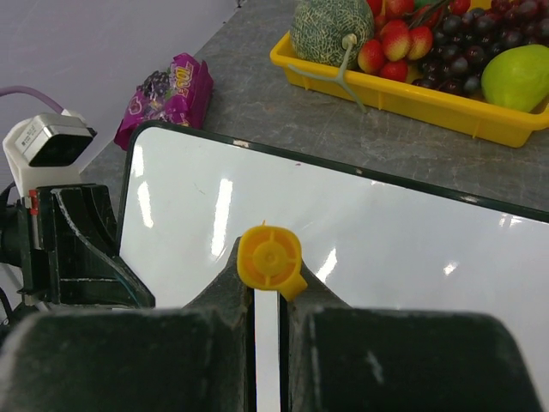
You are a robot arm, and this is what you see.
| camera-nearest of the yellow cap near (269, 249) and the yellow tray near (473, 118) | yellow cap |
| the yellow cap near (269, 249) - width (millimetres) | 16 |
